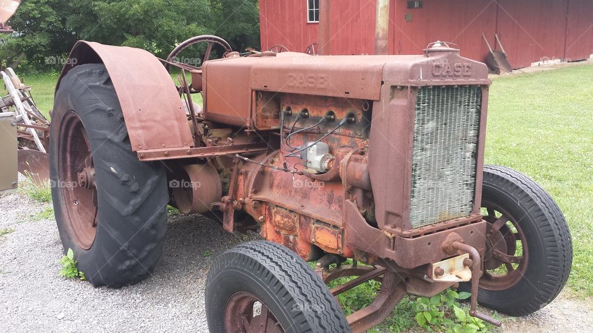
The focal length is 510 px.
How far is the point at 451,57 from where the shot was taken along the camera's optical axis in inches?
88.2

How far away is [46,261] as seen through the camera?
3867 mm

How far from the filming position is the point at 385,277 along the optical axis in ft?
8.89

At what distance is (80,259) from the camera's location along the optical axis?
3498 millimetres

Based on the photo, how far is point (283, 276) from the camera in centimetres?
219

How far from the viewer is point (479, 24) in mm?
16156

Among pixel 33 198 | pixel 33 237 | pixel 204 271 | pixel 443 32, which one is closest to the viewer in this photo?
pixel 204 271

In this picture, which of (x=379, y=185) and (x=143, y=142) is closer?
(x=379, y=185)

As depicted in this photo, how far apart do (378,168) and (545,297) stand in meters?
1.37

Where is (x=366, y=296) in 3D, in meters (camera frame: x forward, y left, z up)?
(3.20, -0.44, -0.81)

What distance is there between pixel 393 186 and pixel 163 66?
1.83m

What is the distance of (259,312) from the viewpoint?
118 inches

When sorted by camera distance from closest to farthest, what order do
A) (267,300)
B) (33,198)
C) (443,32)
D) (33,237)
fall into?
1. (267,300)
2. (33,237)
3. (33,198)
4. (443,32)

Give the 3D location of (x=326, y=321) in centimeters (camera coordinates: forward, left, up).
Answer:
(211, -12, -64)

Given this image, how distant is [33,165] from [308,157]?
4.31 m

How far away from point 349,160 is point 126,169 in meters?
1.37

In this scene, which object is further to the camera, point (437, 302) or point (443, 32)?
point (443, 32)

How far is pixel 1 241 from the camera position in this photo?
4.30 metres

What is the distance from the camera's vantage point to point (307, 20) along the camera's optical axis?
1611cm

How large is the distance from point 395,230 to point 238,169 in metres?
1.33

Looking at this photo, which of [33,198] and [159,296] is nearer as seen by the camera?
[159,296]

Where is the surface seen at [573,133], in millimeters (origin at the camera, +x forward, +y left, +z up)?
(7570, -4090, 488)

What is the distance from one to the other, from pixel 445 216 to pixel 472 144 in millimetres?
373
